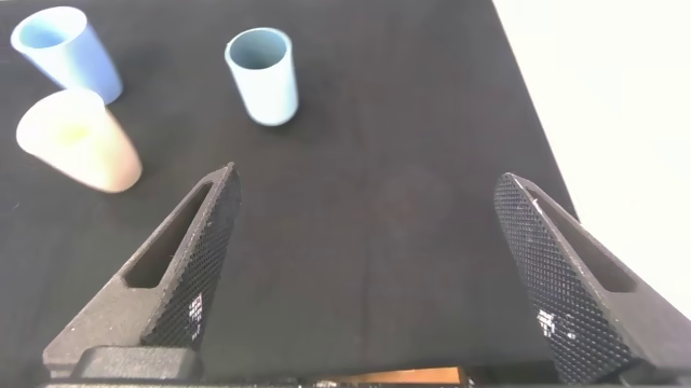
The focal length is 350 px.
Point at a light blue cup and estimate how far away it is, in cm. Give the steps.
Position in the image: (54, 38)
Edge pixels: (52, 79), (93, 30)
Span in pixels = sqrt((93 - 52)**2 + (79 - 30)**2) = 64 px
Physical span ~ 8.0 cm
Distance = focal length * physical span / span in pixels = 350 * 8.0 / 64 = 43.8 cm
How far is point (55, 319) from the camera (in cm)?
35.3
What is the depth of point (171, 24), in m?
0.57
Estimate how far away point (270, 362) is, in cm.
32.8
